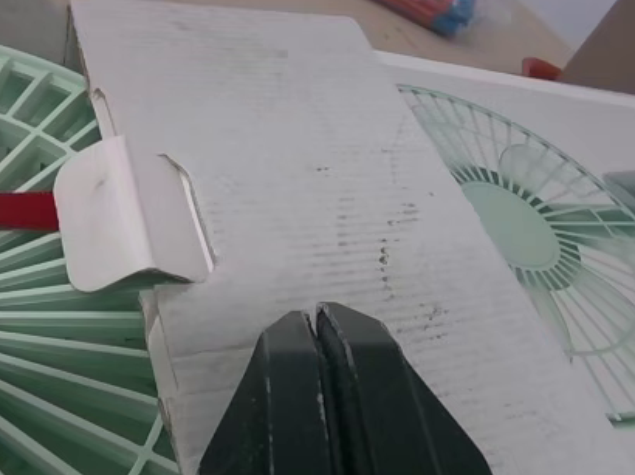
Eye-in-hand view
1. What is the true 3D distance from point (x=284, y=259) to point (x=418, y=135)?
0.058 m
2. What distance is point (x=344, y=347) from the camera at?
0.076 m
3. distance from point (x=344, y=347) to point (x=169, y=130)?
0.070 m
